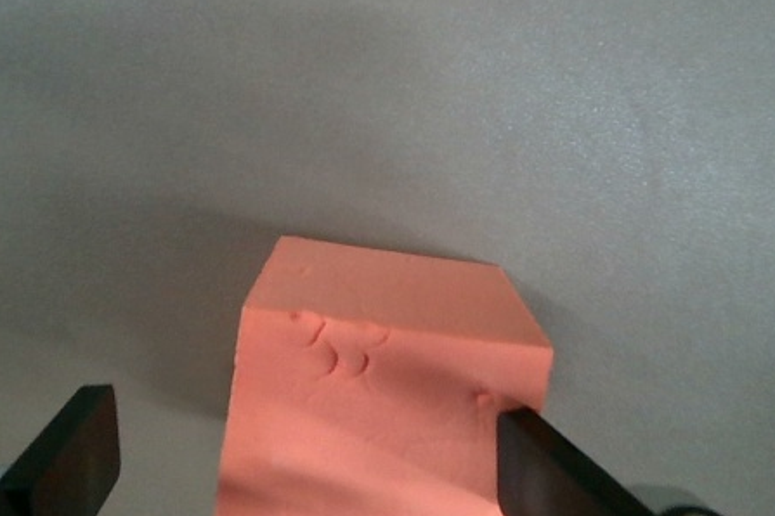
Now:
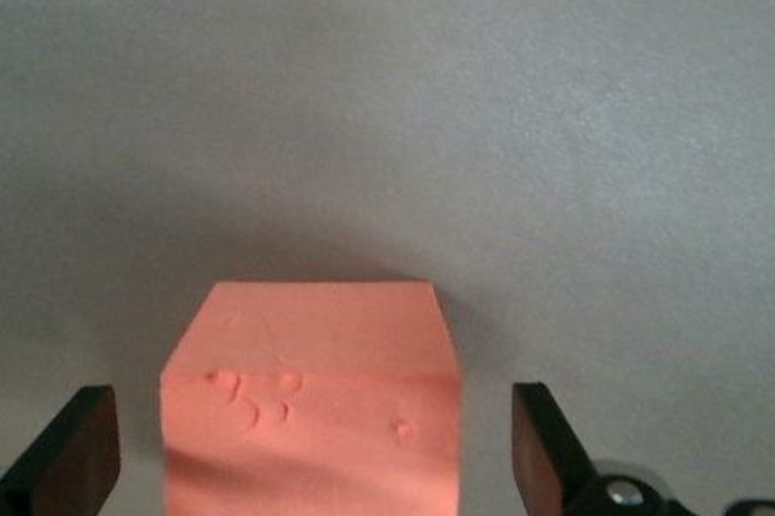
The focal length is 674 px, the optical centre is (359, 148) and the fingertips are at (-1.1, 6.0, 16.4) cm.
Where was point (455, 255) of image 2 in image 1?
[517, 234]
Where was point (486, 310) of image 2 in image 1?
[548, 293]
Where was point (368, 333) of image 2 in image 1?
[445, 299]
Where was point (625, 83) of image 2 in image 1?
[699, 58]
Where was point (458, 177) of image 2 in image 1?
[521, 152]
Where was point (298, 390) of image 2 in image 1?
[382, 341]
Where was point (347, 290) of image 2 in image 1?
[416, 260]
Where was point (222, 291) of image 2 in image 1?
[289, 244]
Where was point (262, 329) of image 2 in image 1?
[338, 282]
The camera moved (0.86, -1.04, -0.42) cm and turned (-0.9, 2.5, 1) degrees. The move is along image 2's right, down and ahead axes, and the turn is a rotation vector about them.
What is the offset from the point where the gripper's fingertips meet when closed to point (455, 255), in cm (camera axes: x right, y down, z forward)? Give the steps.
Same point in image 1: (517, 234)
Lens distortion: small
With the camera's turn undone = (517, 234) rotated by (0.9, -2.5, -1) degrees = (487, 220)
Disparity in y = 220 - 255 = -35 px
Pixels from centre = 220 - 148 = 72 px
Depth = (focal length · move down - pixels from centre · move ahead) / disparity = (674 · (-1.04) - 72 · (-0.42)) / (-35) = (-700.96 - (-30.24)) / (-35) = -670.72 / (-35) = 19.2 cm
Right of the camera = (x - centre x) · depth / focal length = (455 - 359) · 19.2 / 674 = 2.7 cm
Down from the camera = (y - centre y) · depth / focal length = (255 - 148) · 19.2 / 674 = 3.0 cm
Offset = (right, down, depth) - fingertips = (2.7, 3.0, 19.2) - (-1.1, 6.0, 16.4) = (3.8, -3.0, 2.8) cm
Between the fingers? no
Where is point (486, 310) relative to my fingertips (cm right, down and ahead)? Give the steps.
Same point in image 1: (548, 293)
Lens distortion: small
With the camera's turn undone = (548, 293) rotated by (0.9, -2.5, -1) degrees = (518, 277)
Disparity in y = 277 - 310 = -33 px
Pixels from centre = 277 - 148 = 129 px
Depth = (focal length · move down - pixels from centre · move ahead) / disparity = (674 · (-1.04) - 129 · (-0.42)) / (-33) = (-700.96 - (-54.18)) / (-33) = -646.78 / (-33) = 19.6 cm
Right of the camera = (x - centre x) · depth / focal length = (486 - 359) · 19.6 / 674 = 3.7 cm
Down from the camera = (y - centre y) · depth / focal length = (310 - 148) · 19.6 / 674 = 4.7 cm
Offset = (right, down, depth) - fingertips = (3.7, 4.7, 19.6) - (-1.1, 6.0, 16.4) = (4.8, -1.3, 3.2) cm
Between the fingers? no
